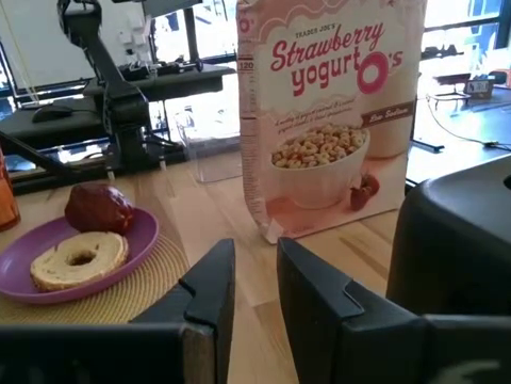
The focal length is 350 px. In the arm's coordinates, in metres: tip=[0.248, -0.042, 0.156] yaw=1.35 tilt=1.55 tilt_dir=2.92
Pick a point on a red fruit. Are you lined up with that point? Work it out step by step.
Red fruit: at (360, 195)
Spot straight below the gripper: below the picture
Error right in the picture ≈ 0.147 m
Error up in the picture ≈ 0.309 m
Picture right, in the arm's axes = (cos(yaw), sin(yaw)) = (cos(1.35), sin(1.35)) = (0.219, 0.976)
Picture up, in the arm's axes = (-sin(yaw), cos(yaw)) = (-0.976, 0.219)
Move = error right · picture right + error up · picture up = 0.147 · (0.219, 0.976) + 0.309 · (-0.976, 0.219) = (-0.269, 0.211) m
Goal = tip + move = (0.248, -0.042) + (-0.269, 0.211) = (-0.021, 0.169) m
Length of the move = √((-0.269)² + 0.211²) = 0.342 m
Lined up (within 0.02 m)? 0.342 ≥ 0.02, so no
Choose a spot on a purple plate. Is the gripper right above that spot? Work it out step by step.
Purple plate: at (10, 272)
Spot straight below the gripper: below the picture
Error right in the picture ≈ -0.279 m
Error up in the picture ≈ 0.245 m
Picture right, in the arm's axes = (cos(yaw), sin(yaw)) = (cos(1.35), sin(1.35)) = (0.219, 0.976)
Picture up, in the arm's axes = (-sin(yaw), cos(yaw)) = (-0.976, 0.219)
Move = error right · picture right + error up · picture up = -0.279 · (0.219, 0.976) + 0.245 · (-0.976, 0.219) = (-0.300, -0.219) m
Goal = tip + move = (0.248, -0.042) + (-0.300, -0.219) = (-0.052, -0.261) m
Length of the move = √((-0.300)² + (-0.219)²) = 0.371 m
Lined up (within 0.02 m)? 0.371 ≥ 0.02, so no
